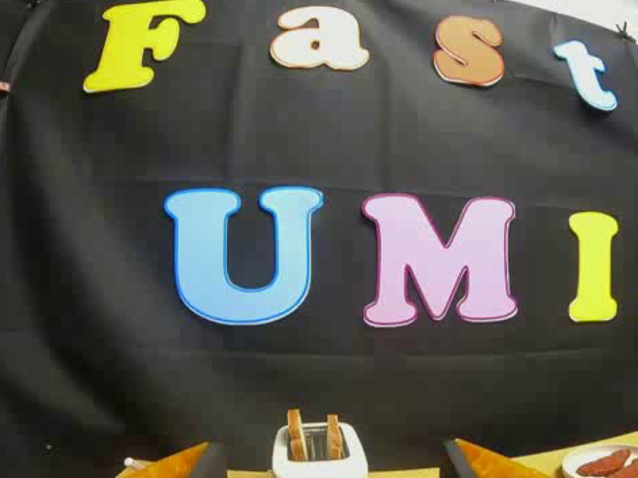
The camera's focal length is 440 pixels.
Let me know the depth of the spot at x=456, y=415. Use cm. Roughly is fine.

86 cm.

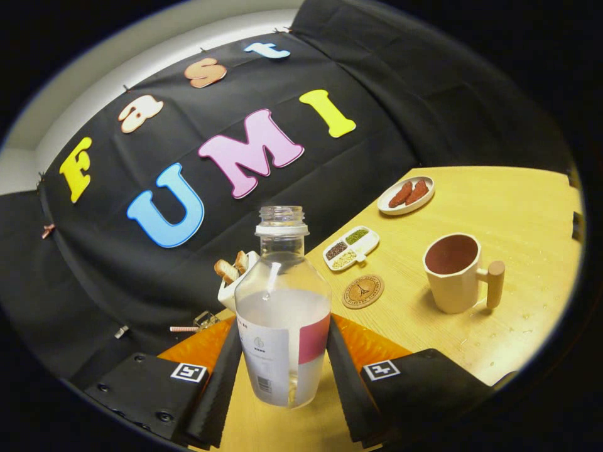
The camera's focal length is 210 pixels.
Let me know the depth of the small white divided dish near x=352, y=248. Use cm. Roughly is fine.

57 cm.

